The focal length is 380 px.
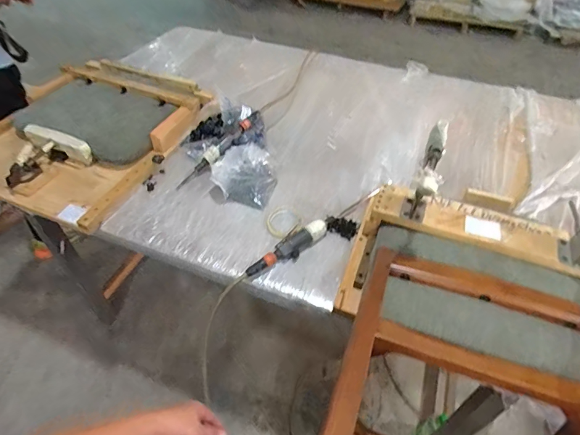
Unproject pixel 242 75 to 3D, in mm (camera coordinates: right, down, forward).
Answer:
(-185, -556, 1491)

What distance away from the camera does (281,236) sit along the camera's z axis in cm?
92.2

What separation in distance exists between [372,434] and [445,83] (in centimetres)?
125.9

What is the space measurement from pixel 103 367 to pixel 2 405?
1.294 ft

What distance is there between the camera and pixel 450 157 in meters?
1.153

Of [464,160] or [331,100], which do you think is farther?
[331,100]

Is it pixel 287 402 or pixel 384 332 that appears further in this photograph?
pixel 287 402

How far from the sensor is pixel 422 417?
1.353 meters

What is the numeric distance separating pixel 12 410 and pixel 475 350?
1631 mm

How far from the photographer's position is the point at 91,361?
1.442m

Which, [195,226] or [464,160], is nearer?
[195,226]

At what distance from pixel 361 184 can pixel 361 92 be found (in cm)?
50.4

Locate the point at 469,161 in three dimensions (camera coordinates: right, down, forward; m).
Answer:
(0.537, -0.167, 1.148)

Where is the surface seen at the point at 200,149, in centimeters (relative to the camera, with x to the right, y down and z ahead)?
(-26.3, -20.1, 112.6)

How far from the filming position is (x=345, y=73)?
149.0cm

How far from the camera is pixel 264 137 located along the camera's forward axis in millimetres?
1168

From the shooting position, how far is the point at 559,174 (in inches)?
43.22

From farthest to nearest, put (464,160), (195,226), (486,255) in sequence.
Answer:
(464,160)
(195,226)
(486,255)

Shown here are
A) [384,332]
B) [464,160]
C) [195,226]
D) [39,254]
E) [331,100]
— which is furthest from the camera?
[39,254]

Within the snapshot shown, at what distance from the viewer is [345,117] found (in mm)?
1282

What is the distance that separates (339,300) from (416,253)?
0.192m

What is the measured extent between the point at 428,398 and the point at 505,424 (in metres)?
0.242

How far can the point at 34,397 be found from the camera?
4.750ft
